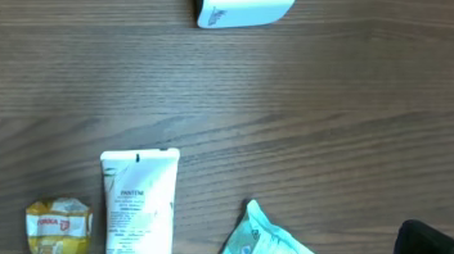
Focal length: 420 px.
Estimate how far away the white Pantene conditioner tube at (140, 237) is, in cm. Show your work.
Physical span: about 5.7 cm
Edge pixels: (107, 239), (172, 236)
Apparent span = sqrt((172 - 107)^2 + (239 - 236)^2) = 65 px
Depth = focal length * physical span / apparent span = 420 * 5.7 / 65 = 36.8 cm
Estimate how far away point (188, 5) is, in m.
0.432
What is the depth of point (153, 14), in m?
0.426
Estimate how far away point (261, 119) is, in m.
0.428
